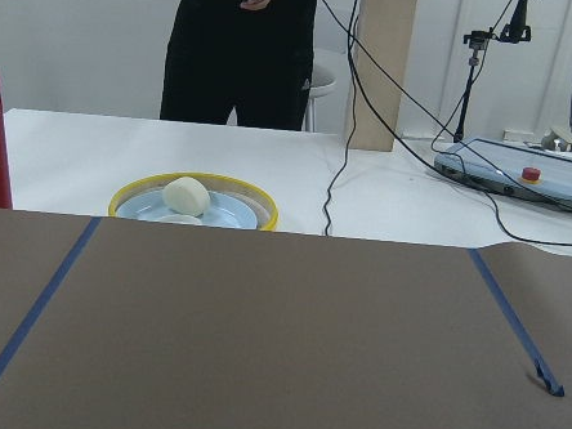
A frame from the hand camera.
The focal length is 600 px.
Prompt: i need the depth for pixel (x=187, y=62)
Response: 152.2cm

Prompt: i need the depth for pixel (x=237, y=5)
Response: 143.6cm

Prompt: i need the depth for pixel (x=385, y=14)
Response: 111.9cm

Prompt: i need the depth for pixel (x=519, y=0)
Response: 133.0cm

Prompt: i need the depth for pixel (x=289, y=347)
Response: 46.9cm

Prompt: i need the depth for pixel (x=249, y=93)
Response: 154.5cm

